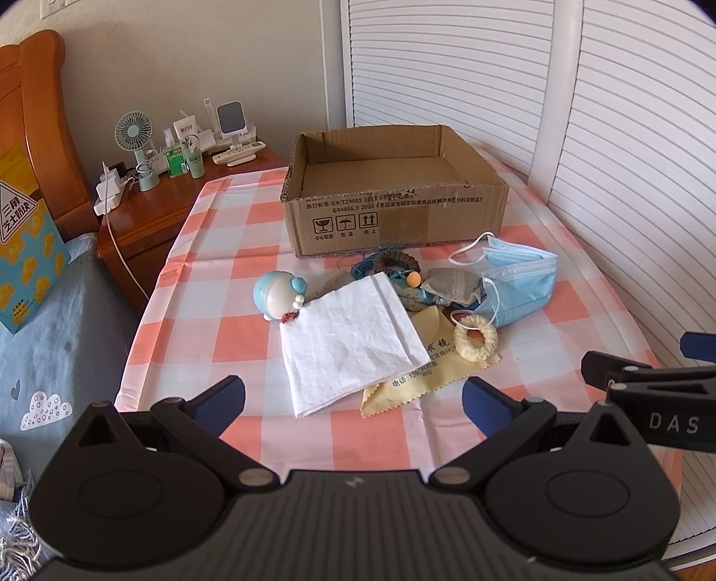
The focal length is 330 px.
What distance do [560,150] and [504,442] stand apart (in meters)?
0.535

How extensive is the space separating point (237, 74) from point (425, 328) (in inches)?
38.33

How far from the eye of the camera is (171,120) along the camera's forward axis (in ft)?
2.570

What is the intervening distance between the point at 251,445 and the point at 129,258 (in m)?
0.600

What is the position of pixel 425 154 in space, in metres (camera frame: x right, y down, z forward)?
(0.125, -0.259, 0.541)

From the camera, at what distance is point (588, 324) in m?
0.288

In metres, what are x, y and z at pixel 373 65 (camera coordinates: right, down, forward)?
(0.055, -0.681, 0.789)

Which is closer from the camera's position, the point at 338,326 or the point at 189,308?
the point at 338,326

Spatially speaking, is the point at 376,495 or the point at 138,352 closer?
the point at 376,495

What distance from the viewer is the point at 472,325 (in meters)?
0.289

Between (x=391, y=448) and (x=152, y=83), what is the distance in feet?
3.459

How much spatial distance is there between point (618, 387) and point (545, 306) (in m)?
0.247

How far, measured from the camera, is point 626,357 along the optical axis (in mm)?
255

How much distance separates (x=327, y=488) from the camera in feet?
0.184

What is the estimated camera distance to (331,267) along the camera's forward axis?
14.63 inches

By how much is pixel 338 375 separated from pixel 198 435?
0.605ft

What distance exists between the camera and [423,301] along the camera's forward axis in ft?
0.972

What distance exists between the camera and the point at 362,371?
0.822ft

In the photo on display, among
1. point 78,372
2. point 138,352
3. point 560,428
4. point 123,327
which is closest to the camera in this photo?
point 560,428

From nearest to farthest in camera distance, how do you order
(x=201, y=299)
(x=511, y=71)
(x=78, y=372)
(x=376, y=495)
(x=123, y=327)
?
(x=376, y=495), (x=201, y=299), (x=78, y=372), (x=511, y=71), (x=123, y=327)

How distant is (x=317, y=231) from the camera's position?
0.355m

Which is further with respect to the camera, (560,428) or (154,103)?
(154,103)

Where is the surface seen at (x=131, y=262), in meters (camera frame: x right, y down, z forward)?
(-0.491, -0.085, 0.614)
